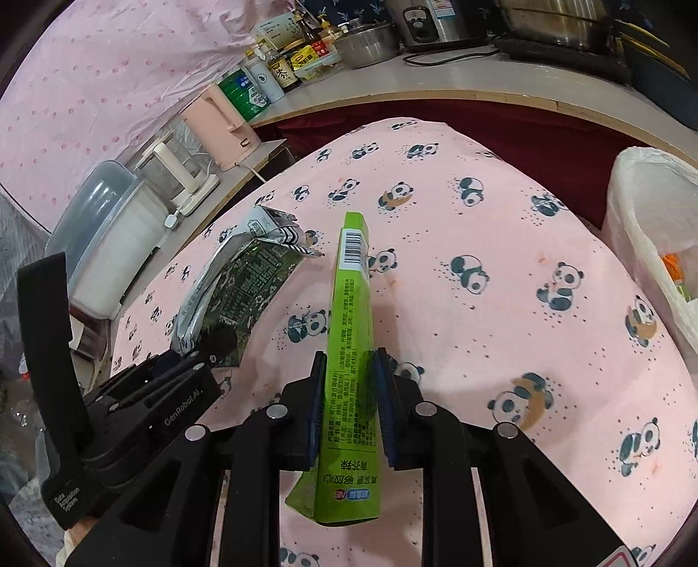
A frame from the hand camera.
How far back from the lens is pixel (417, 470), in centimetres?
12.2 centimetres

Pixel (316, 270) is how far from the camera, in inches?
9.2 inches

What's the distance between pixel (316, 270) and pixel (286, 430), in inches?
6.8 inches

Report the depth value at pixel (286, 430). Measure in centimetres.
7.3 centimetres

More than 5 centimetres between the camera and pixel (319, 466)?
yep

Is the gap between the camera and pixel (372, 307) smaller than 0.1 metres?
nope

